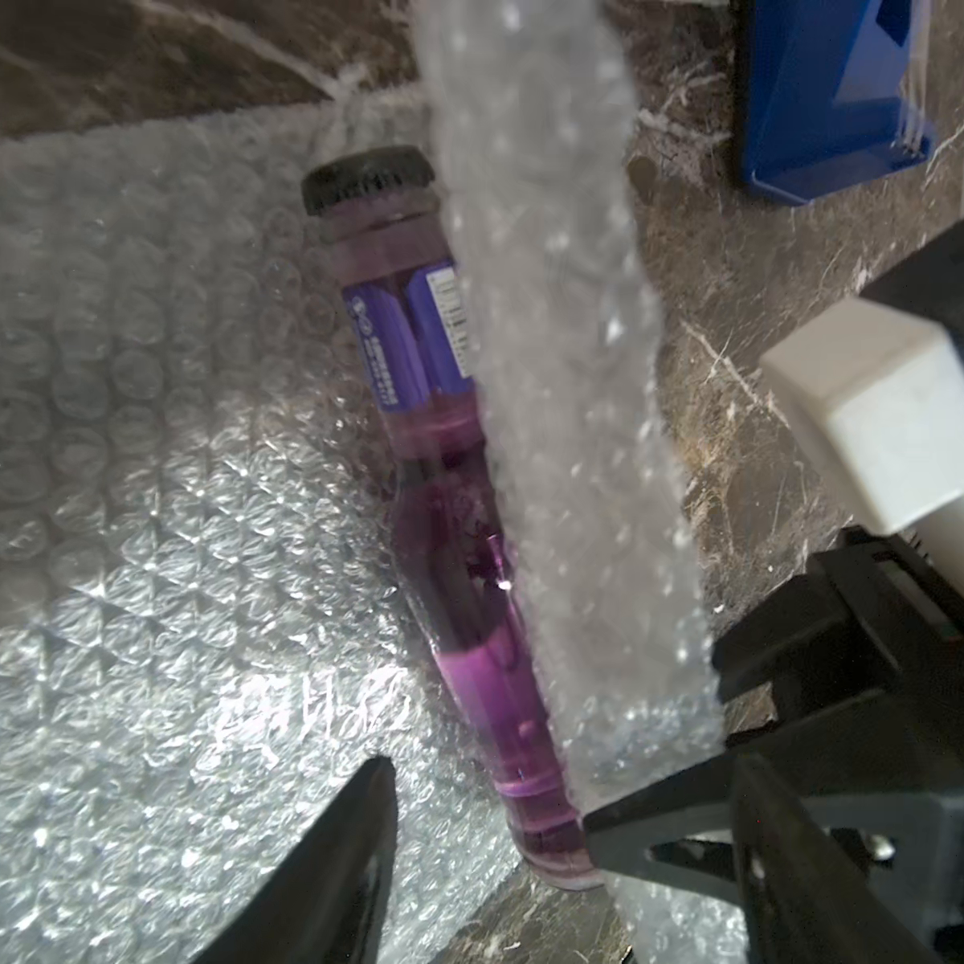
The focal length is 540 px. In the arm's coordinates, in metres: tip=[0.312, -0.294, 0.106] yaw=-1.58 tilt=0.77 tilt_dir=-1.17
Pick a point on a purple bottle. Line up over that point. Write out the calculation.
Purple bottle: at (441, 501)
Where the gripper would land: (359, 615)
Gap right in the picture: about 0.008 m
Gap up in the picture: about 0.039 m
Picture right, in the arm's axes = (cos(yaw), sin(yaw)) = (cos(-1.58), sin(-1.58)) = (-0.009, -1.000)
Picture up, in the arm's axes = (-sin(yaw), cos(yaw)) = (1.000, -0.009)
Move = gap right * picture right + gap up * picture up = 0.008 * (-0.009, -1.000) + 0.039 * (1.000, -0.009) = (0.039, -0.008) m
Goal = tip + move = (0.312, -0.294) + (0.039, -0.008) = (0.351, -0.302) m
Length of the move = sqrt(0.039^2 + (-0.008)^2) = 0.040 m
Lined up to begin with (within 0.02 m)? 0.040 >= 0.02, so no
